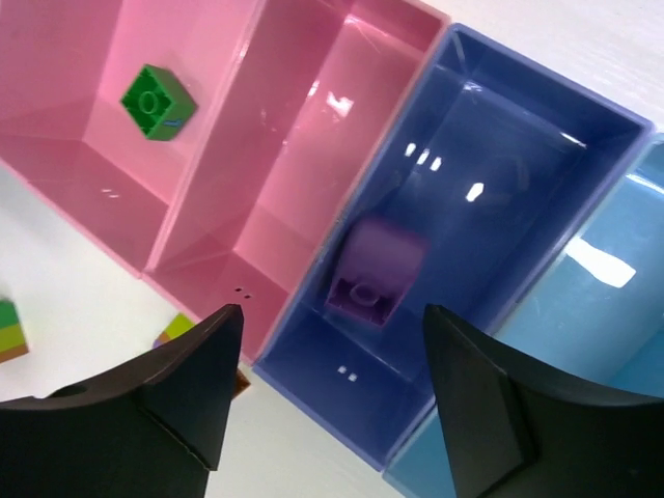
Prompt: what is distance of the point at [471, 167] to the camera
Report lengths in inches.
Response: roughly 8.2 inches

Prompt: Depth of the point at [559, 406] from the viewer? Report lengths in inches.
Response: roughly 2.4 inches

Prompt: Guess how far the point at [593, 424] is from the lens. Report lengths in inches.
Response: roughly 2.1 inches

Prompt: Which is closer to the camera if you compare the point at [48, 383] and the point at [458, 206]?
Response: the point at [458, 206]

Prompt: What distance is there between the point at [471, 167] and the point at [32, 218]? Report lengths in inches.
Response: roughly 13.7 inches

